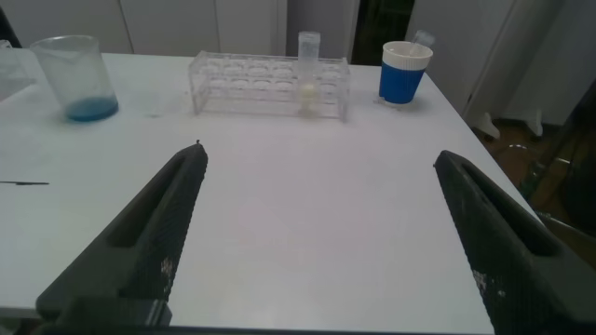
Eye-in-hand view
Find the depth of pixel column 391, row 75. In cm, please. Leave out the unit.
48.6
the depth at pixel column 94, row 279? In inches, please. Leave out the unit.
2.6
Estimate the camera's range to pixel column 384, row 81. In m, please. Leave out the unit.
0.504
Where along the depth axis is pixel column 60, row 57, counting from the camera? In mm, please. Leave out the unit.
380
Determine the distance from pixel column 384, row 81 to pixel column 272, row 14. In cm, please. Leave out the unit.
66.6
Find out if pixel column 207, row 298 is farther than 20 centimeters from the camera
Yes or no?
Yes
